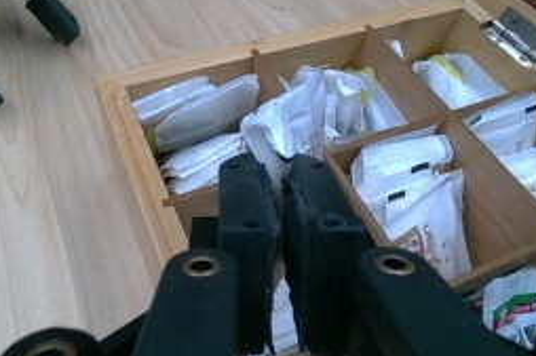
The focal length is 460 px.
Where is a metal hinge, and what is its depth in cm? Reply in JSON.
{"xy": [511, 30], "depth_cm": 26.1}
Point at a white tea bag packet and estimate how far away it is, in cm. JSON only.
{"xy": [207, 114], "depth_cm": 22.6}
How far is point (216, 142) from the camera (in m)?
0.224
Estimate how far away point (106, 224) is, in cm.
25.3
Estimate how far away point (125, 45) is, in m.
0.345
